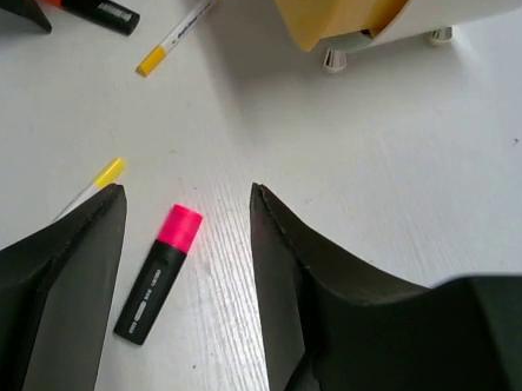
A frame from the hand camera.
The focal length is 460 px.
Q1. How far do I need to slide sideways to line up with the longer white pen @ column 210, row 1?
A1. Right 0.3 in.

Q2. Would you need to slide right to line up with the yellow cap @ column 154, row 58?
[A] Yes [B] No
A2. B

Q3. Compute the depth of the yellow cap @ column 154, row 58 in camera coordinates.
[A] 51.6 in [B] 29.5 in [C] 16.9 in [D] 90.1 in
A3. C

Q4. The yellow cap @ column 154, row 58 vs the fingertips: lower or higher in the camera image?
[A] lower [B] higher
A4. B

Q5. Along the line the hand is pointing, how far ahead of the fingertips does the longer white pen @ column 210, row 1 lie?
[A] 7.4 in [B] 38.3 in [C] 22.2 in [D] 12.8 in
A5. D

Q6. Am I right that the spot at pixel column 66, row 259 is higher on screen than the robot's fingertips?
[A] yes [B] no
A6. B

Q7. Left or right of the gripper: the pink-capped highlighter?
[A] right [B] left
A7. B

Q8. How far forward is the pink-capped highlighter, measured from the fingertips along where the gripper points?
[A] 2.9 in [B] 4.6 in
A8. A

